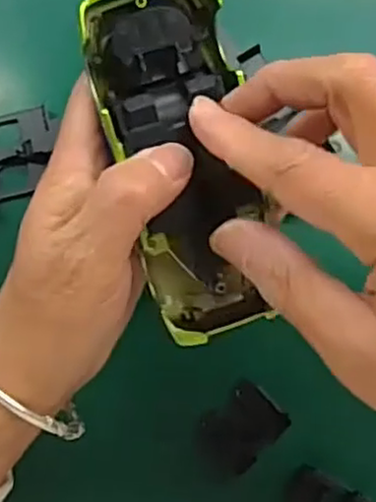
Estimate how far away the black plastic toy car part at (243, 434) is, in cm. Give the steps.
Opposite edges: (206, 461), (270, 398)
Real size ≈ 4.2 cm
Apparent size = √((270 - 206)² + (461 - 398)²) = 90 px
Focal length ≈ 690 px
Distance from the camera = focal length · real size / apparent size = 690 · 4.2 / 90 = 32.2 cm
